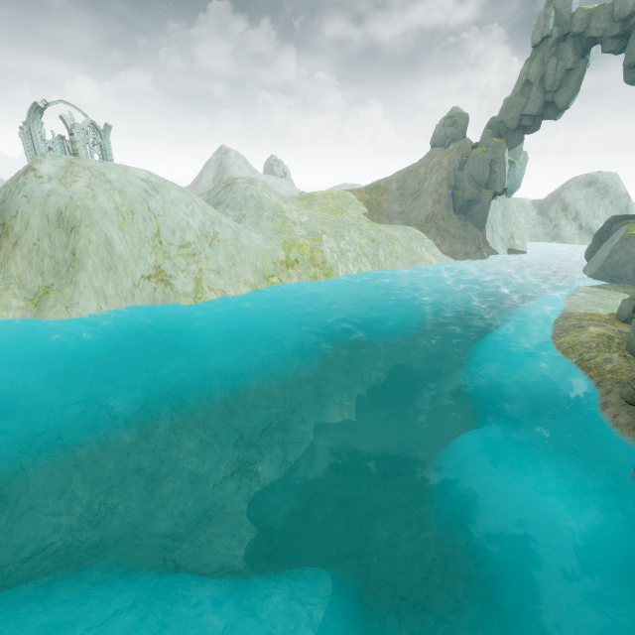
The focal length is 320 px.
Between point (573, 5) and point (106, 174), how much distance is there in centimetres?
5282

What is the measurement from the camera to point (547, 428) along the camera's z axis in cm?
1420

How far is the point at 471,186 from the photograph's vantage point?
4184 cm

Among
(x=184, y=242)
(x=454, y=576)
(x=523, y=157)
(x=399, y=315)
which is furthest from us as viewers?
(x=523, y=157)

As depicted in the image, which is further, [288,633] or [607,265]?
[607,265]

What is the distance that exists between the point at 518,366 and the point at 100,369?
24610 millimetres

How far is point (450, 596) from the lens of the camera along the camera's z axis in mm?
10688

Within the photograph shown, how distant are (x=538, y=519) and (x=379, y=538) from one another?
6310 mm

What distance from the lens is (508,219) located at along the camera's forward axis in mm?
48156

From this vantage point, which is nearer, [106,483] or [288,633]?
[288,633]

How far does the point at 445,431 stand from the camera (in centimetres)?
2077

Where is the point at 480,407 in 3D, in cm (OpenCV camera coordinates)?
(986, 542, 1917)

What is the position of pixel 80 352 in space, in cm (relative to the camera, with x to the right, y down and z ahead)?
(-1365, 203, 1831)

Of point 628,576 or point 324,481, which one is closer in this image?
point 628,576

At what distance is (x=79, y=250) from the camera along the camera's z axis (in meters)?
19.2

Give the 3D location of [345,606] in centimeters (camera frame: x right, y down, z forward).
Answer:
(86, 878, 964)

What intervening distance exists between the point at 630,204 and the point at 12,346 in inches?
3648

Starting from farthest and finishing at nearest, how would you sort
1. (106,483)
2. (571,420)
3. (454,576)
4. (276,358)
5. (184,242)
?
(184,242) > (276,358) > (106,483) > (571,420) > (454,576)

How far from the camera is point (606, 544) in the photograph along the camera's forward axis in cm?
902

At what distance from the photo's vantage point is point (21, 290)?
1900cm

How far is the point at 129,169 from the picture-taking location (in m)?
22.7

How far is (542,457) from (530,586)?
4.49 meters

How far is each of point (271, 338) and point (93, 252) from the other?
12187 mm
